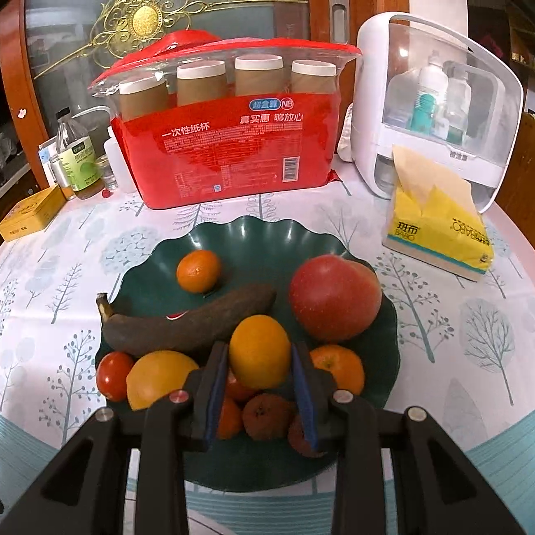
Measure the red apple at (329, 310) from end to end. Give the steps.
True size ≈ 5.7 cm
Opposite edges: (320, 340), (346, 259)
Size in the image = sqrt((346 - 320)^2 + (340 - 259)^2) = 85 px
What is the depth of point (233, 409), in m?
0.143
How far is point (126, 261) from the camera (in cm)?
27.2
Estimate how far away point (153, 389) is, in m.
0.127
